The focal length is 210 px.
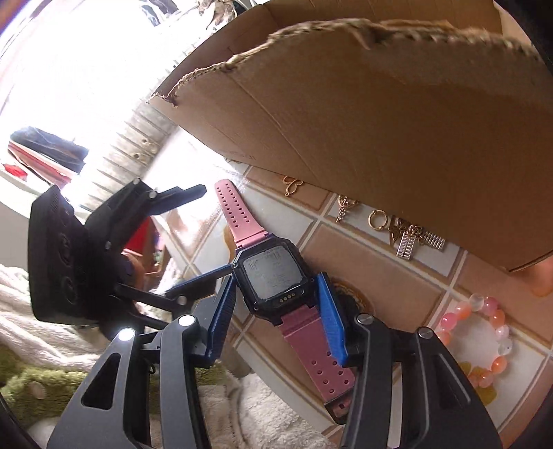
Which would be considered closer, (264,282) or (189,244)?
(264,282)

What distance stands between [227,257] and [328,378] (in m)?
0.135

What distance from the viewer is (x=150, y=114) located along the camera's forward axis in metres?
1.851

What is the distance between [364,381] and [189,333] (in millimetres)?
65

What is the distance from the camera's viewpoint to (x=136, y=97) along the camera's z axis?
1.633 m

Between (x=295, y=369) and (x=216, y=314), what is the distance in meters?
0.079

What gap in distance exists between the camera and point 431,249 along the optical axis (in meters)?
0.104

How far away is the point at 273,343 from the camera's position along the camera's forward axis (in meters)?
0.139

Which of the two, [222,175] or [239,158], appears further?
[222,175]

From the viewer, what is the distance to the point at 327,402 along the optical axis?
0.314 feet

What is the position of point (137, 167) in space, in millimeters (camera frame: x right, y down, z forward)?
(-1576, -698, 2005)

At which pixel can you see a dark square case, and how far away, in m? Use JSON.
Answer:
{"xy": [273, 276], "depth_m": 0.129}

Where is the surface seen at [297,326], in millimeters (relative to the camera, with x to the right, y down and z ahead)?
(15, 62, 124)

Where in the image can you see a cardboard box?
(380, 121)

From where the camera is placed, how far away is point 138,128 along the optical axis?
1.828 metres

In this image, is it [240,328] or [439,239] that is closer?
[439,239]

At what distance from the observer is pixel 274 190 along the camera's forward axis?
0.192m

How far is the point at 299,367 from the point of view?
0.401ft
